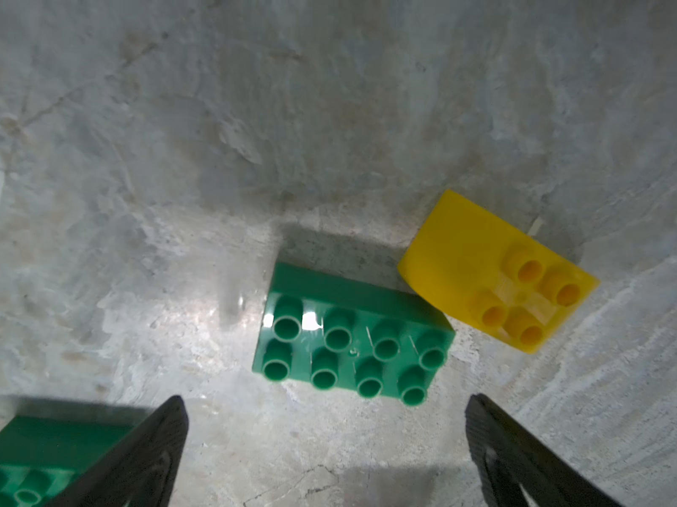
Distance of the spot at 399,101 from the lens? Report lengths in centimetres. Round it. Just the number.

9

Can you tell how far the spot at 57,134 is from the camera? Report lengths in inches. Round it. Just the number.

3

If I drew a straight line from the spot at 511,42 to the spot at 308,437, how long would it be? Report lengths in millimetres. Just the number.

173

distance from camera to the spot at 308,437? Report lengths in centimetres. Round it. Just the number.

15

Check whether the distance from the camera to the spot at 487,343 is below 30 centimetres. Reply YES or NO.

YES

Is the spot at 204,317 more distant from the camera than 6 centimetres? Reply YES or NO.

YES

